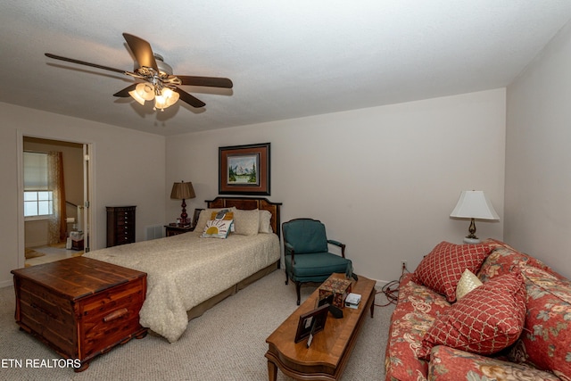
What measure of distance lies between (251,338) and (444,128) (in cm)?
317

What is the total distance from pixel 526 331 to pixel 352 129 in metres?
2.86

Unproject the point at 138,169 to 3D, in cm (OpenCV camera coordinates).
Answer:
(-290, -42, 498)

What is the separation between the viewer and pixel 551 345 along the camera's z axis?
3.41ft

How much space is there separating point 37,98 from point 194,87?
2126 mm

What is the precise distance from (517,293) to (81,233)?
6.86m

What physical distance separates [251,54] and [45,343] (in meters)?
2.96

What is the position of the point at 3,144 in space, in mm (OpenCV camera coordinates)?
(-3747, -604, 3350)

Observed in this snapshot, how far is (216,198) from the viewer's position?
15.6 feet

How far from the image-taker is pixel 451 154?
3043mm

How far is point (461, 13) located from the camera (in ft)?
5.19

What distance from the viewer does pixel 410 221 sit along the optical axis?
3.28 m

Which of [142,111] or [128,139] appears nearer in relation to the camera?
[142,111]

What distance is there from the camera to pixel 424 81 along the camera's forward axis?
262cm

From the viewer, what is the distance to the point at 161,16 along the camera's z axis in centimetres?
160

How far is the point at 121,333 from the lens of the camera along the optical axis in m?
2.16

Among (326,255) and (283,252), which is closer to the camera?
(326,255)

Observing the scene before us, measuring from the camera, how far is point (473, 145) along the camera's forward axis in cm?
294

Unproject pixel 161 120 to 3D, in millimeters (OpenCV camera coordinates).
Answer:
(-2078, -1162, 4215)

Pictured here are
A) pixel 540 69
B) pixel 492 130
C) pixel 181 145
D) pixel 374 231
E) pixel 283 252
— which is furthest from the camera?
pixel 181 145

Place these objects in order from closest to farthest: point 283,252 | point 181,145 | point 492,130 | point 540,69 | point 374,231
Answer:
1. point 540,69
2. point 492,130
3. point 374,231
4. point 283,252
5. point 181,145

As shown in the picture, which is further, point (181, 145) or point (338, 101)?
point (181, 145)

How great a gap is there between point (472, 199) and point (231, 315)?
2786 millimetres
